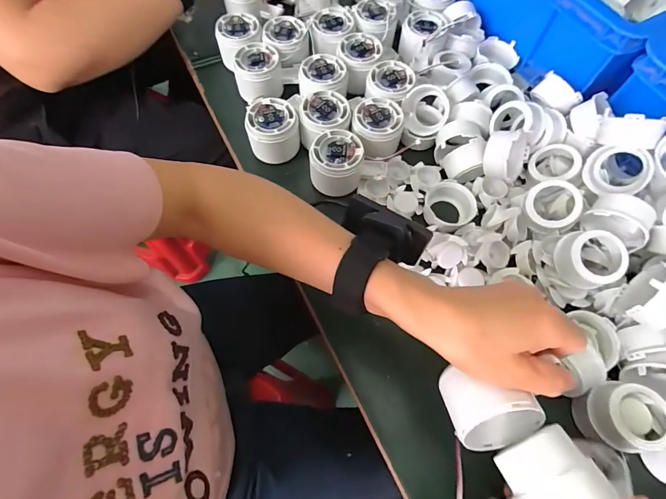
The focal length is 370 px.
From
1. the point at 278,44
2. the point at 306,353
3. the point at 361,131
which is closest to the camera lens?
the point at 361,131

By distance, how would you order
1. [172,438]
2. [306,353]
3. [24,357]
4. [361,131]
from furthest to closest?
[306,353] > [361,131] > [172,438] > [24,357]

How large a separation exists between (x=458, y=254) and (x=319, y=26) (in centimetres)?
34.0

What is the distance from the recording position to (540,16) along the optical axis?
1.431 ft

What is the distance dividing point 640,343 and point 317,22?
494 millimetres

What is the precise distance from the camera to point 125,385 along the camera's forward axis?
21.2 cm

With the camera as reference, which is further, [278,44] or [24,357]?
[278,44]

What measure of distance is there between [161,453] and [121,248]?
134mm

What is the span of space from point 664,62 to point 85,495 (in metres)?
0.56

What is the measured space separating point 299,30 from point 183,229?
31.9cm

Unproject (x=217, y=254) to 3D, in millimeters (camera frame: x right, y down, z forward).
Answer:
(-340, 13, 1075)

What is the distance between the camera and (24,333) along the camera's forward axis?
0.18m

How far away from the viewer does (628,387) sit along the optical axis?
301 millimetres

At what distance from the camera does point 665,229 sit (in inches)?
13.11

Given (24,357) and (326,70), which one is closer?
(24,357)

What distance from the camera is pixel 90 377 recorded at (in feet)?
0.64

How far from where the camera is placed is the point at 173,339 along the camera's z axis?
0.26 metres

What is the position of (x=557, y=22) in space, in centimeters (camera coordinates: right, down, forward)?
(26.0, -26.2, 42.4)

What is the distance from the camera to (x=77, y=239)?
0.705 ft

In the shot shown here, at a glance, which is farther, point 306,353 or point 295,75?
point 306,353

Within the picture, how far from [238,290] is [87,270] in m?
0.38

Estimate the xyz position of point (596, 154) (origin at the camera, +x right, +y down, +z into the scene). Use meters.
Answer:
(0.270, -0.098, 0.378)

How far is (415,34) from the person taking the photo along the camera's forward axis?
1.525 ft
